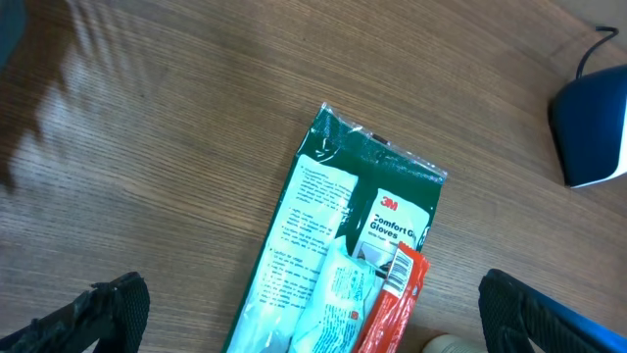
[request] Moving the scanner at x=593, y=127 horizontally to reach the packet at x=337, y=256: right or left?
[A] right [B] left
[reply] [B] left
[request] The direction from the packet at x=337, y=256 to the scanner at x=593, y=127 in the image: down or up?
[A] up [B] down
[reply] [A] up
